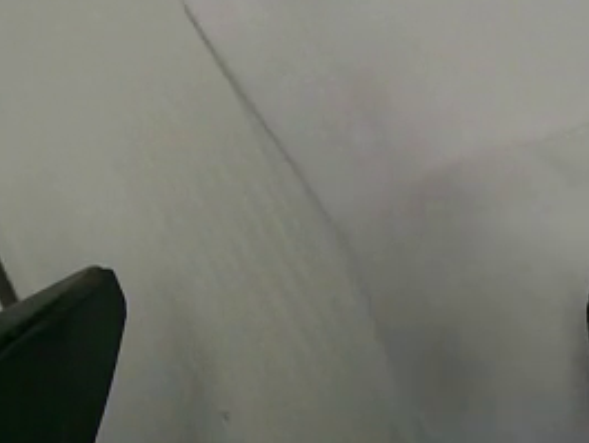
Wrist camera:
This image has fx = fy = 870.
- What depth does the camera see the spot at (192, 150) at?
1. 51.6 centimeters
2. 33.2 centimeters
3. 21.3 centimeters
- 3.
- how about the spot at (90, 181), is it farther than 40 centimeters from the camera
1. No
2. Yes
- 1.
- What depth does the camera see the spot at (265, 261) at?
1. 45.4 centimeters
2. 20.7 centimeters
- 2.
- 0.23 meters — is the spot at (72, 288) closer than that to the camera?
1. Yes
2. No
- 1.
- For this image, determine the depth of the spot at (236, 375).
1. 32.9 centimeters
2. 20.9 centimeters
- 2.
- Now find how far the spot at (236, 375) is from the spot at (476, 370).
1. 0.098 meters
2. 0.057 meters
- 2.
